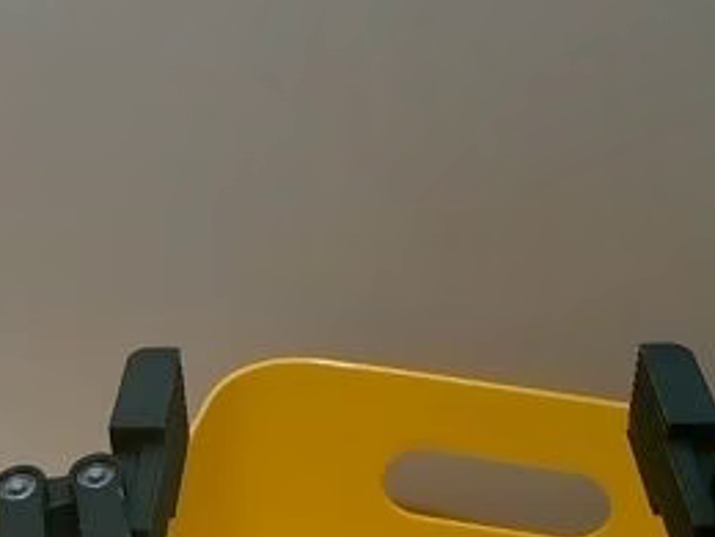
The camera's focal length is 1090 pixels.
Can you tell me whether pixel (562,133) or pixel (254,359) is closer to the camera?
pixel (562,133)
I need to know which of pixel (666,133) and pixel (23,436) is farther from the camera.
pixel (23,436)
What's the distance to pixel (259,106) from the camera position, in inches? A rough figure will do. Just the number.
14
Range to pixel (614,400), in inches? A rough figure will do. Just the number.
16
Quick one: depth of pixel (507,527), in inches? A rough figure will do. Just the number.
17
